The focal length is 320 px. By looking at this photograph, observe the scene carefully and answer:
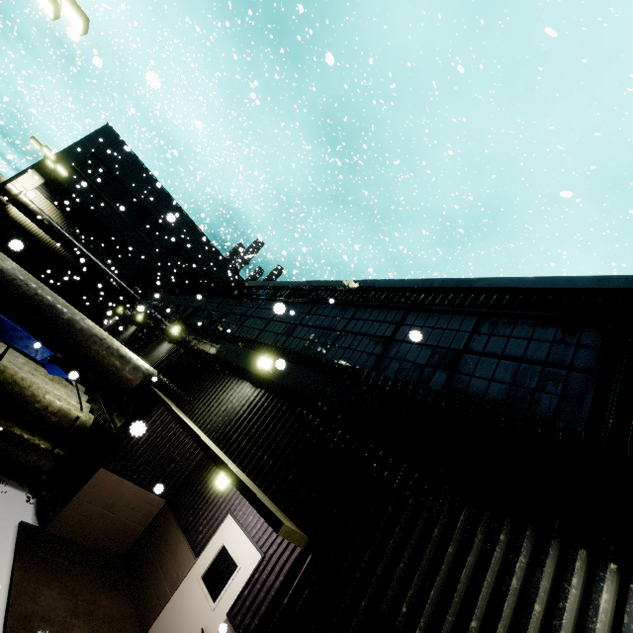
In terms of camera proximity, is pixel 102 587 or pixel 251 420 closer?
pixel 251 420

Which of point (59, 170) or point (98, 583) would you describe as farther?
point (59, 170)

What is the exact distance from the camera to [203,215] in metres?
14.3

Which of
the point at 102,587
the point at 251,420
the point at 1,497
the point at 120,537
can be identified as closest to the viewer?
the point at 251,420

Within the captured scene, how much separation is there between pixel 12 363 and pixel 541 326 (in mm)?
12364

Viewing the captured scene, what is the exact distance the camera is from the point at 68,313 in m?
8.03

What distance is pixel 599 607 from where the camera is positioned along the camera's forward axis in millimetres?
2189

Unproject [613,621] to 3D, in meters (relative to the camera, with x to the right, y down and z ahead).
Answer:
(1.99, 2.04, 2.12)

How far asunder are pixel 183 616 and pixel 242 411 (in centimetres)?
400

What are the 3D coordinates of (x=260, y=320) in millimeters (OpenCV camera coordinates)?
(-1530, 122, 8664)

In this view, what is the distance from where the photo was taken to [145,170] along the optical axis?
25641 millimetres

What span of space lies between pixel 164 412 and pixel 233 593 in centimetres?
430

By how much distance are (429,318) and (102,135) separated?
28813 millimetres

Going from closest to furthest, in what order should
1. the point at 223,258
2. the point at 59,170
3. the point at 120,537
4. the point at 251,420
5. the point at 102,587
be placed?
the point at 251,420
the point at 102,587
the point at 120,537
the point at 59,170
the point at 223,258

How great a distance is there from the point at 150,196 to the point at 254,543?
27455mm

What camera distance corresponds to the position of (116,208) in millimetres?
24562

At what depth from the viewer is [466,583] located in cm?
264

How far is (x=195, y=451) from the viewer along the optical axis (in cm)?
882

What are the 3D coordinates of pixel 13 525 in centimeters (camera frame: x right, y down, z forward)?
(-618, 427, 646)

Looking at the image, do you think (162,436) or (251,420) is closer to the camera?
(251,420)

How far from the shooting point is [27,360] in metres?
9.91

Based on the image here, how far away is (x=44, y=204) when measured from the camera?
21891mm

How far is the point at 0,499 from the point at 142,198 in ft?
79.7
